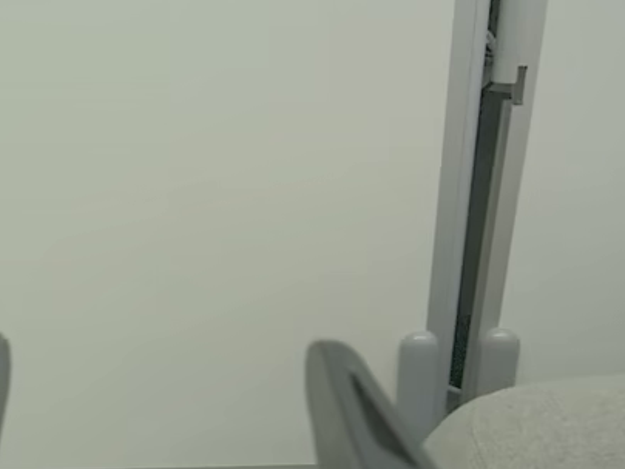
Estimate depth: the spot at x=85, y=307. [cm] Answer: 75.1 centimetres
Please estimate how far the spot at x=571, y=398 lies from the spot at x=324, y=249. [cm] Answer: 32.8 centimetres
What's the range from the camera to the spot at x=175, y=363, in cm? Answer: 78.3 centimetres
The spot at x=389, y=210 is how far from the camera, in cm? Answer: 76.2 centimetres
Check: the spot at x=71, y=195 nearer than 130 centimetres to camera? (yes/no) Answer: yes
Find the distance between the spot at x=324, y=249 and the camera. [cm] Answer: 76.7 centimetres
Need to know how much deeper the spot at x=317, y=156 is than the spot at x=571, y=398. [cm] Answer: 25.1 centimetres
Please estimate how far the spot at x=389, y=210 lies from the spot at x=317, y=156. [cm] Answer: 9.0 centimetres
